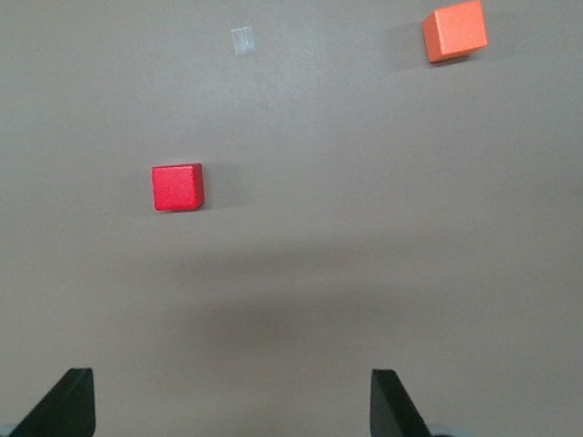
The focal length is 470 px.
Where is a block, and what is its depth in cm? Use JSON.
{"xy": [455, 28], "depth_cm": 50.0}
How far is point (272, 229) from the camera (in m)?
0.578
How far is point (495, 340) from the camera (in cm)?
57.9
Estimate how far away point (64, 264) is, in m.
0.596
